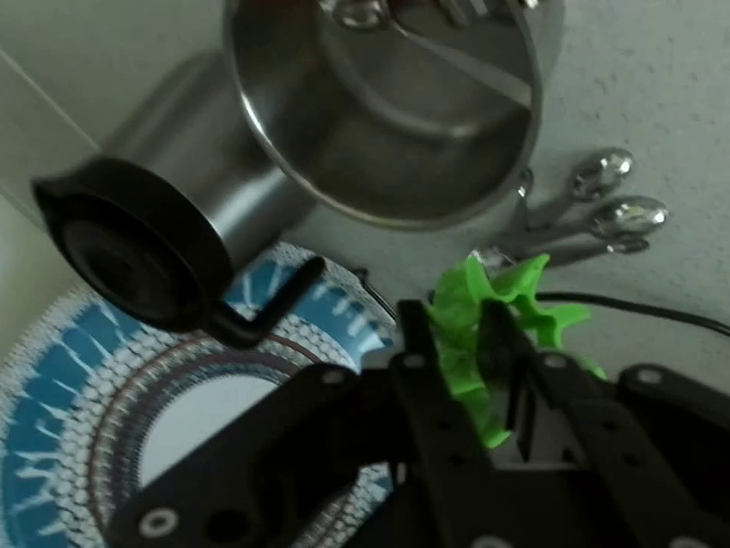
Checking: how far is the spot at 485,44 from the pot at 390,183 in centimetres? Roughly is fine.
Answer:
10
Checking: how far is the spot at 173,444 from the spot at 620,257 in centimetres? Roughly is fine.
Answer:
44
Checking: how far is the spot at 490,204 from the spot at 230,429 in centimetres? Roughly is fine.
Answer:
22
Checking: how far is the spot at 706,131 from the spot at 654,310 in centimetres? Roughly is fine.
Answer:
15
From where this photo was taken, how far away is the pot at 390,183 in centimetres? Roughly is fine.
Answer:
36
Which is more close to camera, the spot at 490,204 or the spot at 230,429?
Answer:
spot at 230,429
